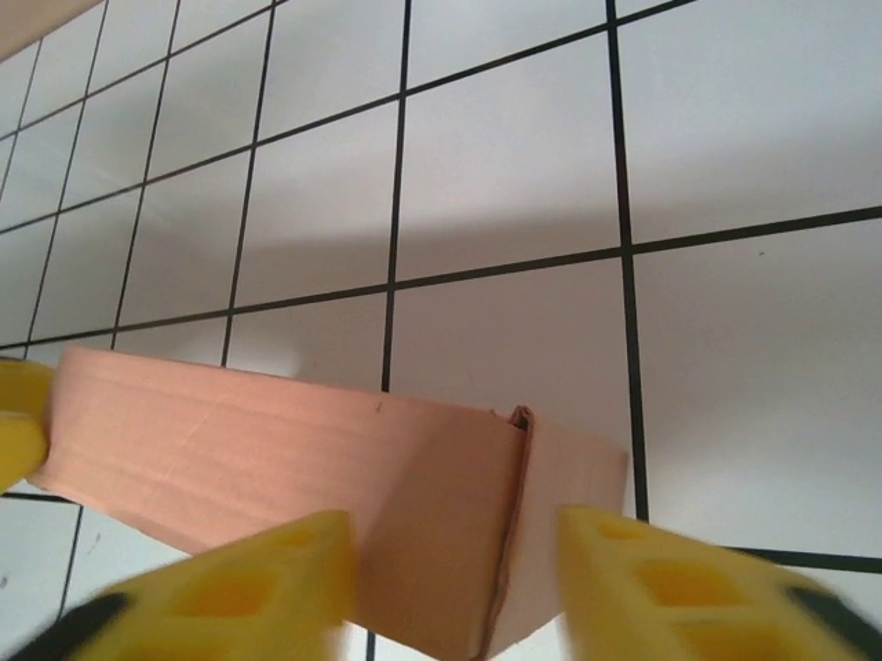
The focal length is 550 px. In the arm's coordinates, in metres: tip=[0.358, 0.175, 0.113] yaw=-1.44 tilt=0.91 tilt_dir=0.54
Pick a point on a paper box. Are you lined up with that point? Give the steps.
Paper box: pixel (200, 455)
Spot straight below the gripper: (452, 537)
Gap right in the picture ≈ -0.062 m
Gap up in the picture ≈ 0.017 m
Picture right, in the arm's axes = (cos(yaw), sin(yaw)) = (cos(-1.44), sin(-1.44)) = (0.130, -0.991)
Picture up, in the arm's axes = (-sin(yaw), cos(yaw)) = (0.991, 0.130)
Move = gap right × picture right + gap up × picture up = -0.062 × (0.130, -0.991) + 0.017 × (0.991, 0.130) = (0.009, 0.064) m
New position = tip + move = (0.358, 0.175) + (0.009, 0.064) = (0.367, 0.239) m
Distance to move = √(0.009² + 0.064²) = 0.065 m
Lined up (within 0.02 m)? 0.065 ≥ 0.02, so no
